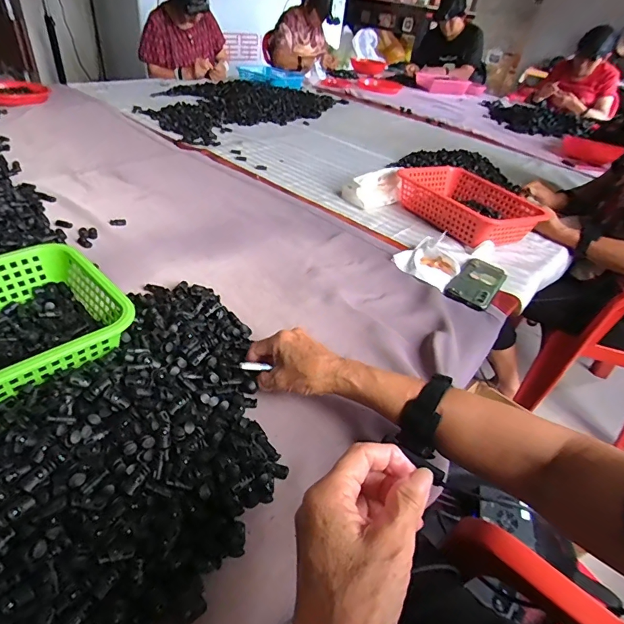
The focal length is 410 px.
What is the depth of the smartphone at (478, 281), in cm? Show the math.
Edges: (487, 262), (463, 304)
Physical size across the view ≈ 8.9 cm
Size in pixels = √((487 - 463)² + (304 - 262)²) = 48 px
Distance = focal length × physical size / size in pixels = 410 × 8.9 / 48 = 76.0 cm
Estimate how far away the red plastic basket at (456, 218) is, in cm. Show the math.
Edges: (398, 171), (528, 232)
Physical size across the view ≈ 33.8 cm
Size in pixels = √((528 - 398)² + (232 - 171)²) = 144 px
Distance = focal length × physical size / size in pixels = 410 × 33.8 / 144 = 96.2 cm
